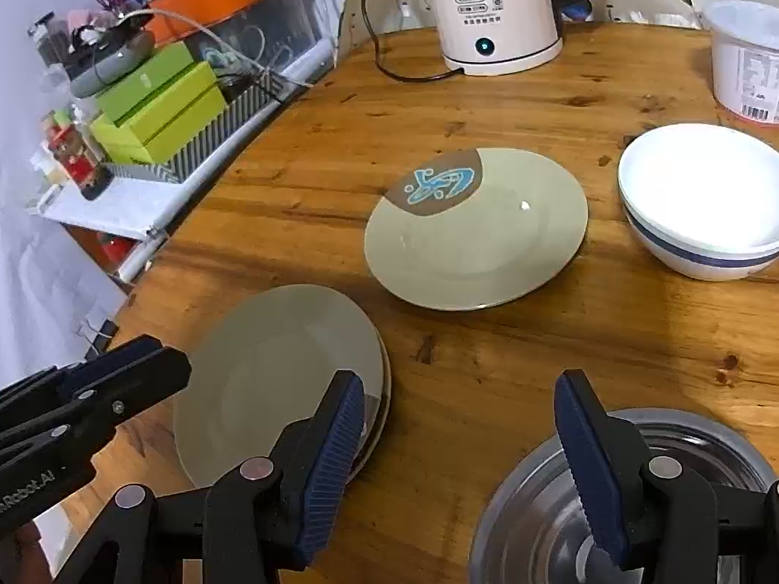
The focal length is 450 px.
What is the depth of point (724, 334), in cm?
21.6
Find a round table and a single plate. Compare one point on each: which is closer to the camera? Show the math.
Round table: pixel (603, 353), depth ≈ 23.0 cm
Single plate: pixel (479, 236), depth ≈ 29.7 cm
Comparison: 23.0 < 29.7
Closer to the camera: round table
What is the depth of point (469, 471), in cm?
20.6
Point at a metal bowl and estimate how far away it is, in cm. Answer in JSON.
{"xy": [536, 566], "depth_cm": 15.3}
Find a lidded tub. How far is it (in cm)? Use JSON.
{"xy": [764, 61], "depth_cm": 27.1}
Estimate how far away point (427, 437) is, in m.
0.223
